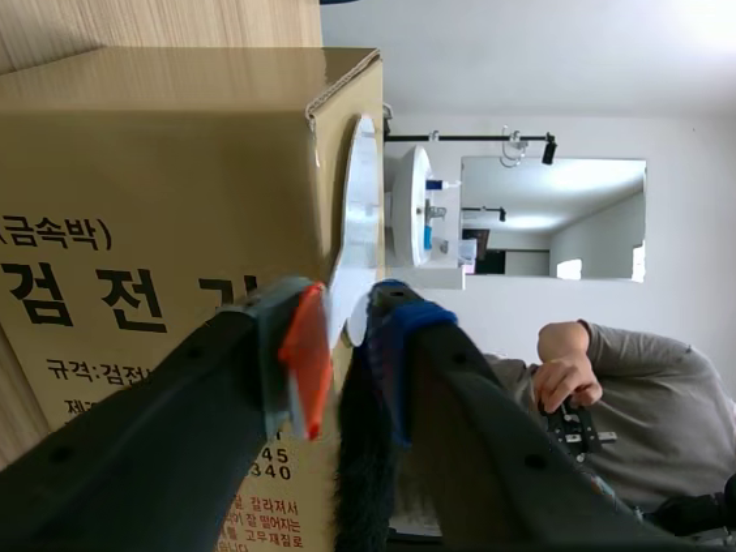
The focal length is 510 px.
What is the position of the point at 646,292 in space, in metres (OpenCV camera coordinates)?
(1.310, 0.079, 2.332)

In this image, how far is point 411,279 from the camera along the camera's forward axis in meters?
2.33

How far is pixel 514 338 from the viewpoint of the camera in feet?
8.04

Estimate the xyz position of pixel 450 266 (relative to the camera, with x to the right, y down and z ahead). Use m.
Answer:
(0.388, -0.043, 2.376)

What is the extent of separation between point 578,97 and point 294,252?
2.40 m

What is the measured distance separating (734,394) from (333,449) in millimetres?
2744

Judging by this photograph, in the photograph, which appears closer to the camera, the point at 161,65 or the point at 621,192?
the point at 161,65

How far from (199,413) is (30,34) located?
0.16m

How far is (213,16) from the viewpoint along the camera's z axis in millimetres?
281

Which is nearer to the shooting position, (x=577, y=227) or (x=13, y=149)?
(x=13, y=149)

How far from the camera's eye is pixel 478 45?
183.8cm

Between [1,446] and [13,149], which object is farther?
[1,446]

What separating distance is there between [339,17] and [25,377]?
5.918 ft

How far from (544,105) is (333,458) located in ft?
8.01

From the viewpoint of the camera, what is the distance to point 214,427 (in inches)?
3.08

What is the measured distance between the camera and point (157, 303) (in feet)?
0.44

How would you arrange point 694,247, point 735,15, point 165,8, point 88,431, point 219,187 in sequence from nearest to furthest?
1. point 88,431
2. point 219,187
3. point 165,8
4. point 735,15
5. point 694,247

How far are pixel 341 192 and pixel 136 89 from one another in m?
0.06

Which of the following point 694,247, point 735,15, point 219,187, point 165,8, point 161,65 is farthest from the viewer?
point 694,247

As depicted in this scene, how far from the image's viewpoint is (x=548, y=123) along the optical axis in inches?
94.98

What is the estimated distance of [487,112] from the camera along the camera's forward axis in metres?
2.42

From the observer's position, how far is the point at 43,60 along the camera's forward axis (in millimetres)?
171

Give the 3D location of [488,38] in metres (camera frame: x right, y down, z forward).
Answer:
(0.429, -0.844, 1.795)
